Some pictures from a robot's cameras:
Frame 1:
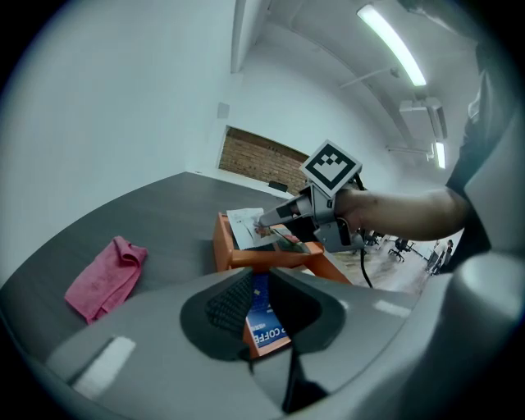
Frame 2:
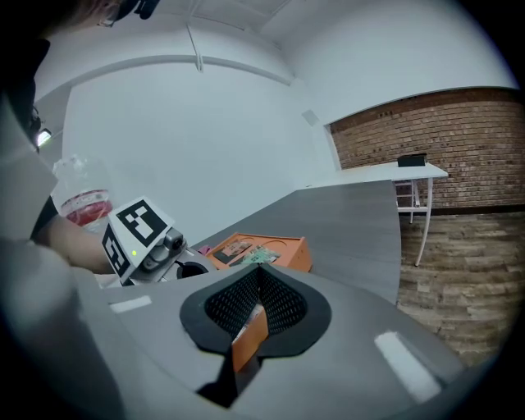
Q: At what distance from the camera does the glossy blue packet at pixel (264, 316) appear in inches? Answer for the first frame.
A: 5.9 inches.
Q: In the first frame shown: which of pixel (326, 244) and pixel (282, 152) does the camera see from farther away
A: Pixel (282, 152).
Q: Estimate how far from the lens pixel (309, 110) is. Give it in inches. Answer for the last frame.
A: 47.2 inches.
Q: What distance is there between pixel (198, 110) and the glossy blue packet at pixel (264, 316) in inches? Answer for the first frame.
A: 44.5 inches.
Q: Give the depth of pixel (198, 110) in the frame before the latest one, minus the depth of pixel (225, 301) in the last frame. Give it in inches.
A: 25.2 inches.
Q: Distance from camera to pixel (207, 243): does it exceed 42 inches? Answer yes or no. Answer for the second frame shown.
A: No.
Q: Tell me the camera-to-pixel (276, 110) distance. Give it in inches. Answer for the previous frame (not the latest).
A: 55.7 inches.
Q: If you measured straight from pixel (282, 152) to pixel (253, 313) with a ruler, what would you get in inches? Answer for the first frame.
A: 78.2 inches.
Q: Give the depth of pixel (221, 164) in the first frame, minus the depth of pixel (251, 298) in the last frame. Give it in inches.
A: 63.9 inches.
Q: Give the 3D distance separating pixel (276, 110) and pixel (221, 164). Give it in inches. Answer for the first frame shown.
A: 42.4 inches.
